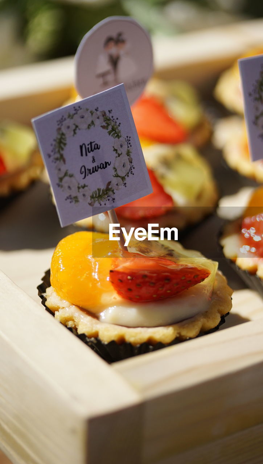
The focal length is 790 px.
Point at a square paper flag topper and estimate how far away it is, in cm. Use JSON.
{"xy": [93, 155], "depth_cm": 26.0}
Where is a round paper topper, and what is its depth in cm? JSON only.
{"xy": [114, 58], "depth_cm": 32.7}
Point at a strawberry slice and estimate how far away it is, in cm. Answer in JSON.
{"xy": [153, 278], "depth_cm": 25.5}
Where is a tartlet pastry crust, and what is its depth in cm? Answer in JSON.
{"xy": [142, 333], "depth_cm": 26.0}
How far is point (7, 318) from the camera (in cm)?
24.5
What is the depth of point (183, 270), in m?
0.259
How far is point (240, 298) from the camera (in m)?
0.308
